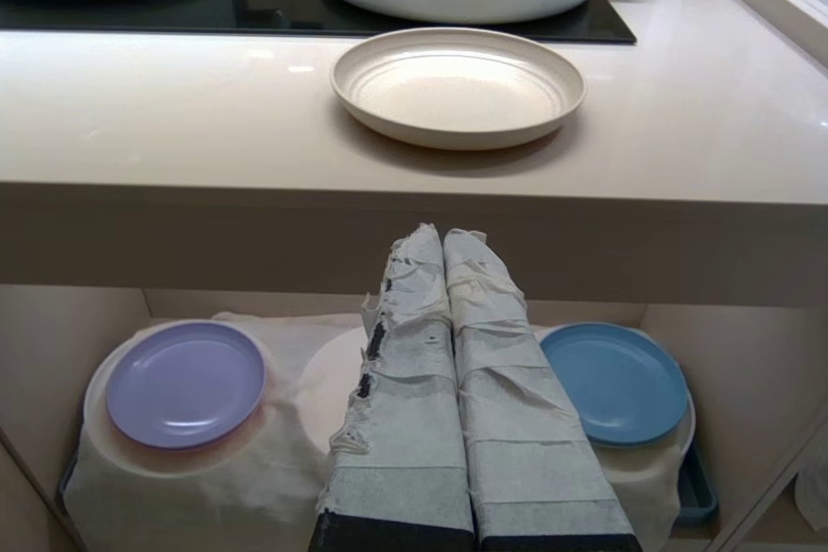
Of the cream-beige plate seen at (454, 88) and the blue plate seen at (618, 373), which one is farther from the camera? The blue plate.
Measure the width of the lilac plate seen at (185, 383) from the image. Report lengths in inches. About 7.8 inches.
